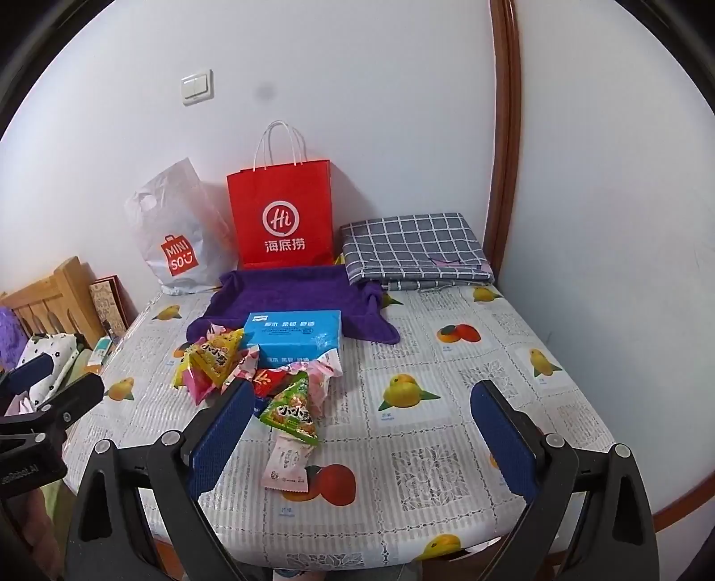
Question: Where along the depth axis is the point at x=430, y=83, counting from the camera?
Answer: About 51.4 centimetres

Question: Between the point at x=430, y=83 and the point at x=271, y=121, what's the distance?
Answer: About 40.8 centimetres

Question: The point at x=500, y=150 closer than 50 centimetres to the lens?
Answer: No

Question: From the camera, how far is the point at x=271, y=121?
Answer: About 53.5 centimetres

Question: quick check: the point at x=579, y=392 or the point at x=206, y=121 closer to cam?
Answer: The point at x=579, y=392

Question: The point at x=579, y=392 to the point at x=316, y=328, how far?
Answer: About 44.3 centimetres

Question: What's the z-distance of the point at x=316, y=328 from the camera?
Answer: About 40.1 centimetres

